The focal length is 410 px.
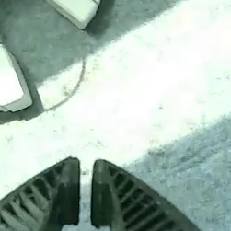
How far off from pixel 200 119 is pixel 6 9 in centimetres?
20.3

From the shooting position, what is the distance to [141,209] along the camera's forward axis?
0.10 meters

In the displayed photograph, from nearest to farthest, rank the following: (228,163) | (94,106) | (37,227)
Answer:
(37,227)
(228,163)
(94,106)

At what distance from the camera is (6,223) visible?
0.09m

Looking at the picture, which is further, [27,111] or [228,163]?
[27,111]

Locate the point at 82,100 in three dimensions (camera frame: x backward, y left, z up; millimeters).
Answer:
(-348, 28, 12)

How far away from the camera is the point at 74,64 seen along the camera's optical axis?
35.6 centimetres

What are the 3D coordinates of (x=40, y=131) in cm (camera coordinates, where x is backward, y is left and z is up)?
(-35.2, 6.3, -1.3)

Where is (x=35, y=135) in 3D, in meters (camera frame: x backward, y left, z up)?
(-0.353, 0.068, -0.016)

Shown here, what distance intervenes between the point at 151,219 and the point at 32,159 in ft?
0.86

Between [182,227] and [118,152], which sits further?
[118,152]

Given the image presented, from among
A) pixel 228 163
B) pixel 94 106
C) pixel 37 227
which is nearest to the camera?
pixel 37 227

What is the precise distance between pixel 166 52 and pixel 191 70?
2.6cm

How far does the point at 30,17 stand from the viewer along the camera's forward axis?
1.224 feet

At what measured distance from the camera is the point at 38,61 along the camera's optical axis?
1.194 ft

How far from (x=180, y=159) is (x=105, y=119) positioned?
6.9cm

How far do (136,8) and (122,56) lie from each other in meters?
0.04

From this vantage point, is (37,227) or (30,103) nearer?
(37,227)

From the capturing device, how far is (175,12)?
34.3cm

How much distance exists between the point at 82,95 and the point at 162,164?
0.09m

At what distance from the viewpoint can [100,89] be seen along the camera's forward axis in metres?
0.35

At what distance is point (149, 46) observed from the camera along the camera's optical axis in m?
0.34

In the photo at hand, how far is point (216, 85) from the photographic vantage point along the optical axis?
325mm
